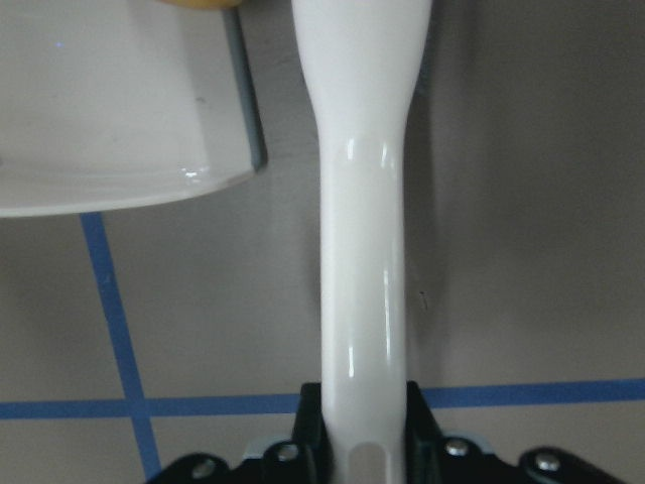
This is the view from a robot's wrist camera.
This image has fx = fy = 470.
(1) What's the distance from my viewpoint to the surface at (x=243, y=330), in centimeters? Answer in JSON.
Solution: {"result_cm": 20.6}
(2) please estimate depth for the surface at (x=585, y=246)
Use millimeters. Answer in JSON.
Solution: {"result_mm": 177}
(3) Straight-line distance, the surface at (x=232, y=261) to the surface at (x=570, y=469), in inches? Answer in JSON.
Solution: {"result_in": 5.6}
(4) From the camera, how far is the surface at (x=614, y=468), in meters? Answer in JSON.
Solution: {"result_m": 0.197}
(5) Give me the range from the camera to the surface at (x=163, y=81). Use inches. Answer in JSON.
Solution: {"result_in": 7.2}
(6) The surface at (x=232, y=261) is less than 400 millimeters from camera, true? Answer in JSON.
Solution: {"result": true}
